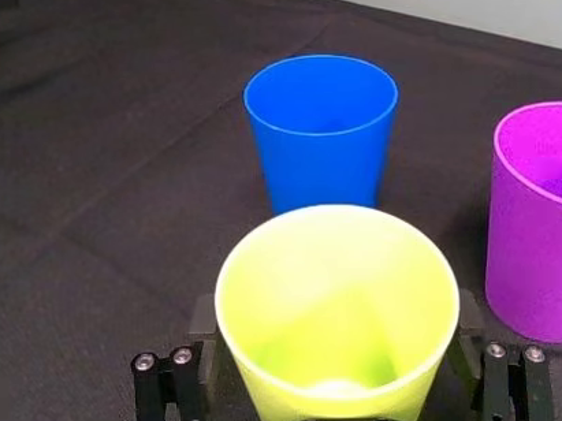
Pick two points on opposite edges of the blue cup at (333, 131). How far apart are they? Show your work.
Actual size ≈ 5.4 cm
Edges: (255, 137), (390, 127)
Size in pixels = sqrt((390 - 255)^2 + (137 - 127)^2) = 135 px
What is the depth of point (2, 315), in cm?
23.7
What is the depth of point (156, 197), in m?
0.298
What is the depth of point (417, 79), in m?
0.388
